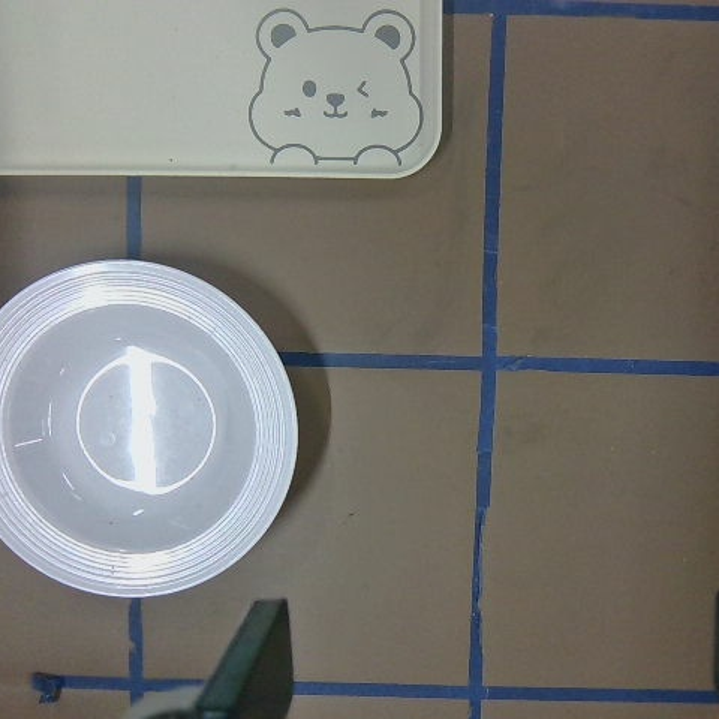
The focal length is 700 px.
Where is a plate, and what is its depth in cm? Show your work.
Position in the image: (128, 426)
Endpoints: (131, 261), (131, 596)
Span in pixels = 596 - 261 = 335 px
Real span ≈ 22.5 cm
Depth = focal length * real span / span in pixels = 700 * 22.5 / 335 = 47.0 cm
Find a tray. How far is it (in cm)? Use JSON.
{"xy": [144, 92], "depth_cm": 46.6}
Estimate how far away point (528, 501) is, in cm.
49.7
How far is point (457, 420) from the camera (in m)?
0.492
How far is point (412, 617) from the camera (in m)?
0.504
